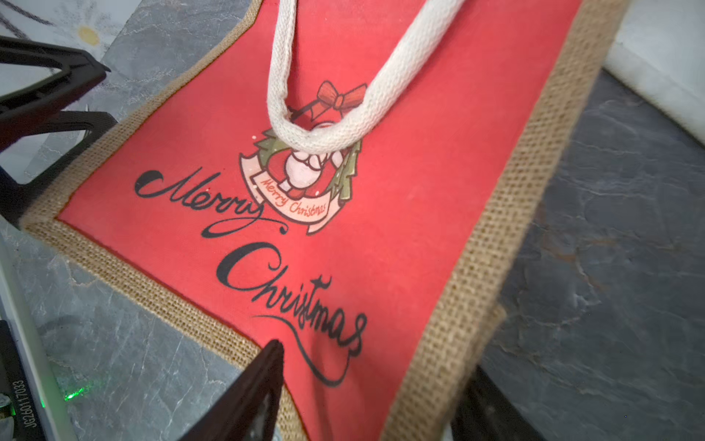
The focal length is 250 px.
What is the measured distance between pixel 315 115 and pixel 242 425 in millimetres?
146

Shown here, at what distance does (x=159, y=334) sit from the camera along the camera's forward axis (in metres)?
0.187

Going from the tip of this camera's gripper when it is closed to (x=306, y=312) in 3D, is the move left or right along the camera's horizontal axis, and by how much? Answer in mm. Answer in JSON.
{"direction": "left", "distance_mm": 25}

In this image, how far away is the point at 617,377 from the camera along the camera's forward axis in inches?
4.15

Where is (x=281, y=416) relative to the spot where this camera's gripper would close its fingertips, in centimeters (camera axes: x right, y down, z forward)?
(-3.4, 3.2, 1.4)

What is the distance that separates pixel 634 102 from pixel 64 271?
451 mm

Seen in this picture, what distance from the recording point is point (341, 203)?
12.7 cm

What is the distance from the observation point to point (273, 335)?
12.0 centimetres

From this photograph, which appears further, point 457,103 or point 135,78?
point 135,78

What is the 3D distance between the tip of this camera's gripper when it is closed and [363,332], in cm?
1.1

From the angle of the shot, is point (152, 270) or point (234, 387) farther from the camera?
point (152, 270)

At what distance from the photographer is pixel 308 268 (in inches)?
4.95

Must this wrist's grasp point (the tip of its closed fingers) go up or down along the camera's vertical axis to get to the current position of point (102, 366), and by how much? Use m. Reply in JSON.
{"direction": "down", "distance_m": 0.062}

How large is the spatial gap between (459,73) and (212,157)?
156 millimetres

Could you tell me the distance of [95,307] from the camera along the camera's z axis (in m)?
0.215

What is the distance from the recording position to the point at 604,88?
132mm

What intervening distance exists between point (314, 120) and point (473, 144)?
0.097 metres

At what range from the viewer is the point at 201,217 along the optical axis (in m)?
0.153

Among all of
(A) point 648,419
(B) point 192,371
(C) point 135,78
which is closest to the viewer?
(A) point 648,419

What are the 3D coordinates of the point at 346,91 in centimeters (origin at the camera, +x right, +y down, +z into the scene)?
(-0.7, -7.0, 15.4)

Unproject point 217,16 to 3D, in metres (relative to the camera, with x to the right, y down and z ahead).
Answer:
(-0.150, -0.195, 0.263)

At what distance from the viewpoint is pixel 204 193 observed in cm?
15.8

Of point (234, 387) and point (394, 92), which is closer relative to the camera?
point (234, 387)

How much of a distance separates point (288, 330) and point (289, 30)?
0.186 m

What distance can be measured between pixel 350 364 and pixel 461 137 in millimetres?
102

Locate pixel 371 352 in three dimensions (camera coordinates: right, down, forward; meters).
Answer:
(0.006, 0.053, 0.102)

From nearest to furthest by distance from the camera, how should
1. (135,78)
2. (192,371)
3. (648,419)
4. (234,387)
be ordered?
(234,387) → (648,419) → (192,371) → (135,78)
